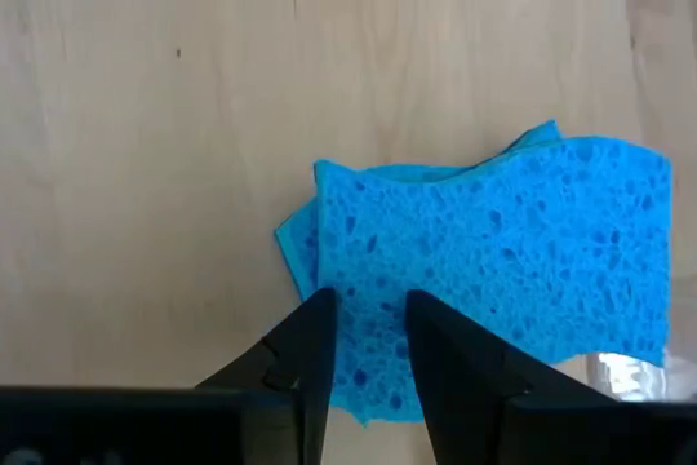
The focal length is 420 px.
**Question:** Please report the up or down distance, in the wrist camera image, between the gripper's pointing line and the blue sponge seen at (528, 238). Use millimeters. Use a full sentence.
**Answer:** The up/down move of the end effector in its own frame that lines it up with the blue sponge seen at (528, 238) is 12 millimeters up.

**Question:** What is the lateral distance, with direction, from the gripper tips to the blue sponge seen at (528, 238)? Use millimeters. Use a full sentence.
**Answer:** Laterally, the blue sponge seen at (528, 238) lies away from the gripper tips by 52 millimeters to the right.

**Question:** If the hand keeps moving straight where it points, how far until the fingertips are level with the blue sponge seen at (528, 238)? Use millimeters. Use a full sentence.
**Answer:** The axial distance from the jaws to the blue sponge seen at (528, 238) is 23 millimeters.

